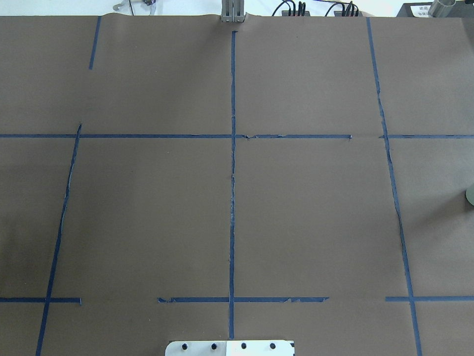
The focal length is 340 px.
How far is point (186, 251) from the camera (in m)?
0.791
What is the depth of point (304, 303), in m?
0.755
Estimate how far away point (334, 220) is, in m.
0.823
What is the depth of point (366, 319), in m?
0.743
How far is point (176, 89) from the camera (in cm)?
94.4
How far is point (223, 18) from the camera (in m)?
1.017
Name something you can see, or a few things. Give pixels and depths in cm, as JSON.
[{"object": "small metal cup", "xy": [439, 8], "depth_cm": 107.5}]
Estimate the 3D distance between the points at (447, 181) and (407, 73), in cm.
32.7
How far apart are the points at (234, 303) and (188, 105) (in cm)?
52.0
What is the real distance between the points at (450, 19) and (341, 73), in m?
0.401
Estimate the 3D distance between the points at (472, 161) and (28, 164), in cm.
112.6
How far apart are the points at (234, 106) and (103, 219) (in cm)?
44.2
